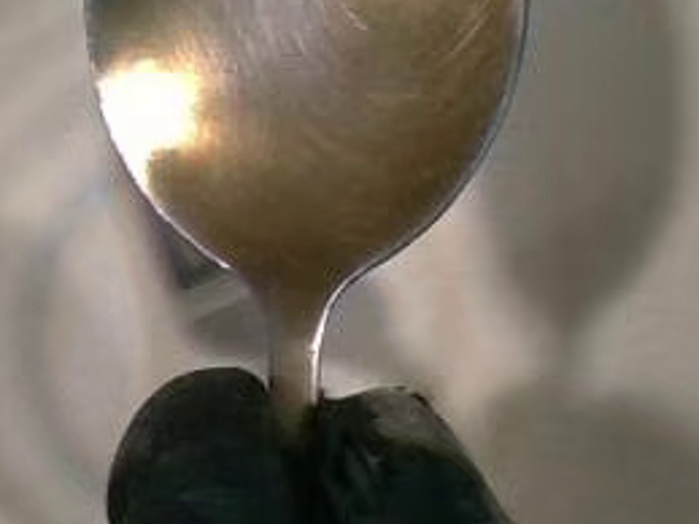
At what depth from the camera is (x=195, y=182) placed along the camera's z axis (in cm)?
11.0

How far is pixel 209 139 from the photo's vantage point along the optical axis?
110 millimetres

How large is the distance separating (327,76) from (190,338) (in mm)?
84

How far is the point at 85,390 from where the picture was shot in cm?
18.1

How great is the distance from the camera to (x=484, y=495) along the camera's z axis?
7.6cm

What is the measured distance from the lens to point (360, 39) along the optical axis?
10.8 cm

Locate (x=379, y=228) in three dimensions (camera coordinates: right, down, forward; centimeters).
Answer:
(0.2, -0.3, 10.9)

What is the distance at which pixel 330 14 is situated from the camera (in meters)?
0.11

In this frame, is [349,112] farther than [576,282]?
No

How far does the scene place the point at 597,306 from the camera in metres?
0.16

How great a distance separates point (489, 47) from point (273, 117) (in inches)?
0.84

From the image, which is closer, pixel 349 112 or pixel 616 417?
pixel 349 112

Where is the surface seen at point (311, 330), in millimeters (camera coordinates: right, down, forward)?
(-4, 7, 109)

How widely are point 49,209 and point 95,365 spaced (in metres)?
0.03

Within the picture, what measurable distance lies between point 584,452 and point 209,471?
0.08 meters

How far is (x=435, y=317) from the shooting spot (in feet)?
0.58

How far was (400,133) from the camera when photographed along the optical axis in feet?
0.36

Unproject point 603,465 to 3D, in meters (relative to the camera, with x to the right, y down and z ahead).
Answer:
(0.032, 0.027, 0.146)
